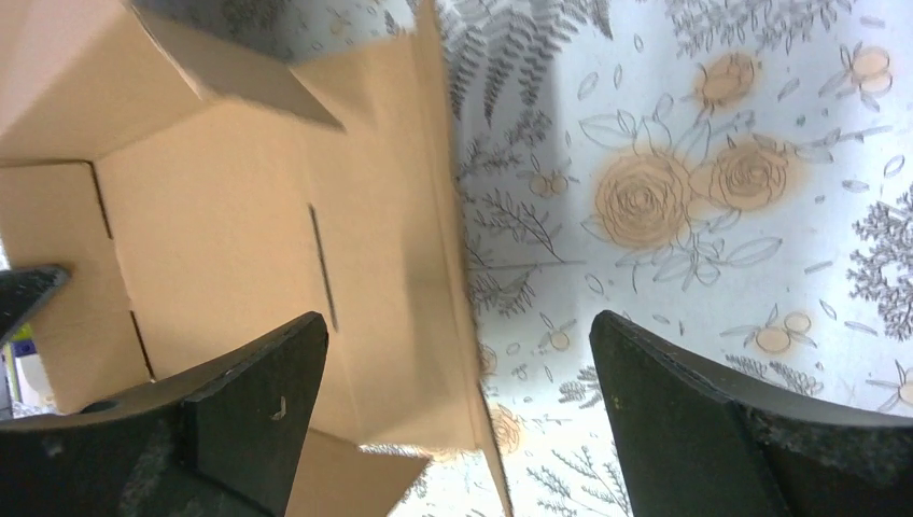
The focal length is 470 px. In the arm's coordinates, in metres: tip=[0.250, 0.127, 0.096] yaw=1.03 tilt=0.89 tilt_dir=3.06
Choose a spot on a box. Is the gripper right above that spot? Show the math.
Box: pixel (226, 180)
Spot straight below the gripper: (549, 283)
Offset right in the image ≈ -0.162 m
Offset up in the image ≈ 0.052 m
Image right, in the arm's axes = (cos(yaw), sin(yaw)) = (cos(1.03), sin(1.03)) = (0.515, 0.857)
Image up, in the arm's axes = (-sin(yaw), cos(yaw)) = (-0.857, 0.515)
Move = offset right · image right + offset up · image up = -0.162 · (0.515, 0.857) + 0.052 · (-0.857, 0.515) = (-0.128, -0.112) m
Target = tip + move = (0.250, 0.127) + (-0.128, -0.112) = (0.122, 0.015) m
Distance to move = √((-0.128)² + (-0.112)²) = 0.170 m
Lined up (within 0.02 m)? 0.170 ≥ 0.02, so no
